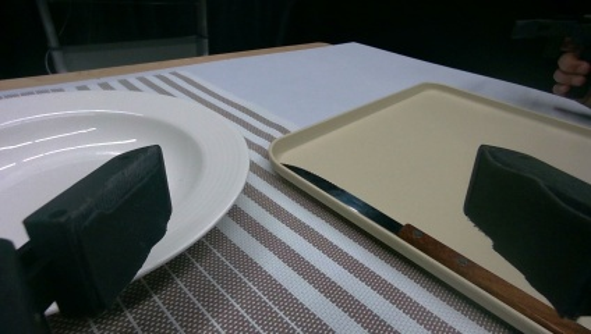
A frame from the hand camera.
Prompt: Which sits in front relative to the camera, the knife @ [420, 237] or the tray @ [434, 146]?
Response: the knife

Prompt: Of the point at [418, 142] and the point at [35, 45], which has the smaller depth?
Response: the point at [418, 142]

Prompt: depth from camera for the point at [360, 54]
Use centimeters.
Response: 68.1 cm

